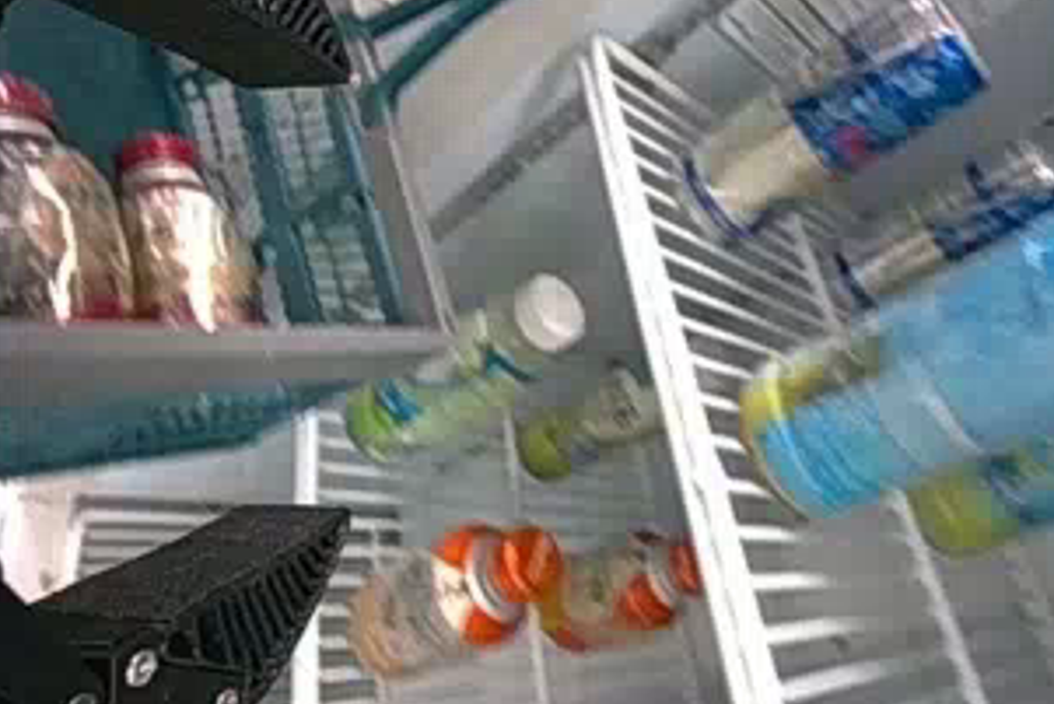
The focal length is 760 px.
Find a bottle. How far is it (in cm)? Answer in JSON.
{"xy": [435, 607], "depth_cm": 38.9}
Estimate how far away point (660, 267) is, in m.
0.304
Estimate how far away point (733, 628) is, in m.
0.240
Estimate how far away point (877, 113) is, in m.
0.304
